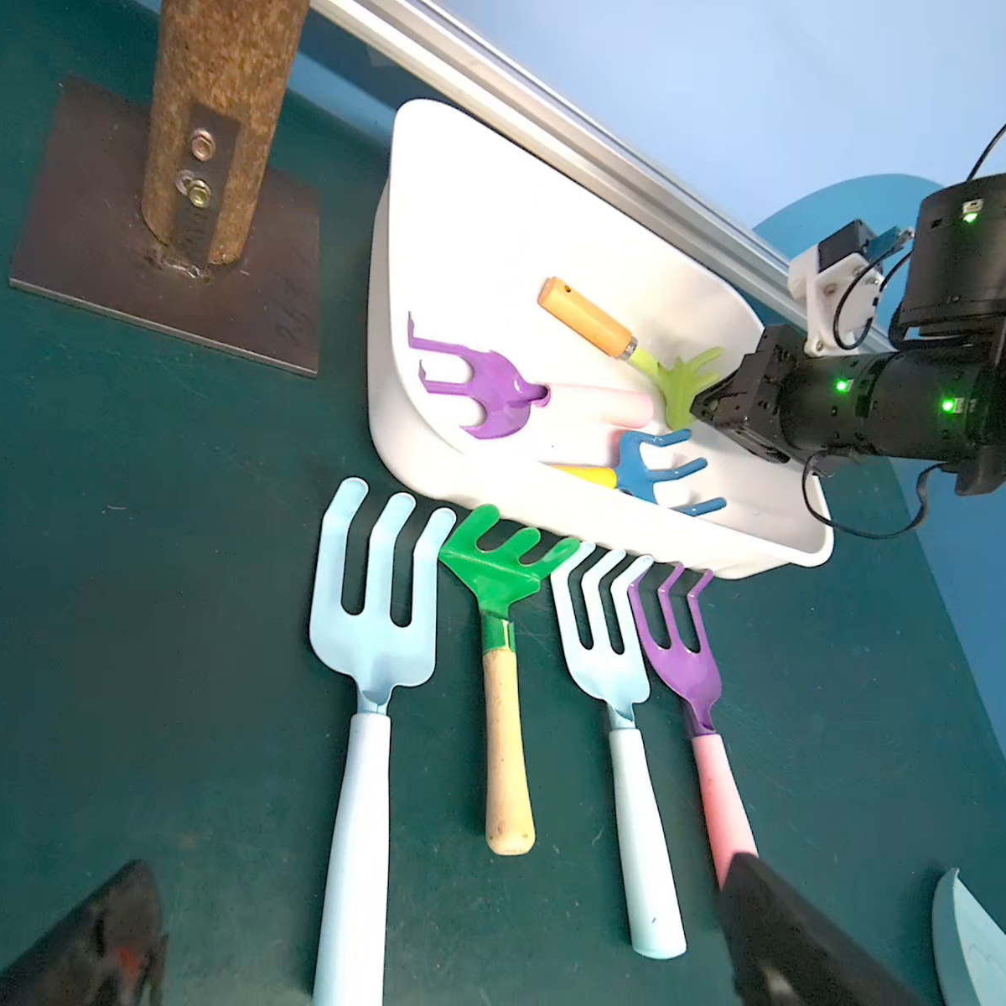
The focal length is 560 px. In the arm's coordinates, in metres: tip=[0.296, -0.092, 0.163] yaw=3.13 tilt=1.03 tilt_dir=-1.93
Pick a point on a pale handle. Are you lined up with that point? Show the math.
Pale handle: at (644, 853)
Spot straight below the gripper: (247, 841)
Gap right in the picture ~ 0.191 m
Gap up in the picture ~ -0.007 m
Picture right, in the arm's axes = (cos(yaw), sin(yaw)) = (cos(3.13), sin(3.13)) = (-1.000, 0.012)
Picture up, in the arm's axes = (-sin(yaw), cos(yaw)) = (-0.012, -1.000)
Move = gap right * picture right + gap up * picture up = 0.191 * (-1.000, 0.012) + (-0.007) * (-0.012, -1.000) = (-0.191, 0.009) m
Target = tip + move = (0.296, -0.092) + (-0.191, 0.009) = (0.105, -0.083) m
Distance to move = sqrt((-0.191)**2 + 0.009**2) = 0.191 m
Lined up (within 0.02 m)? 0.191 >= 0.02, so no
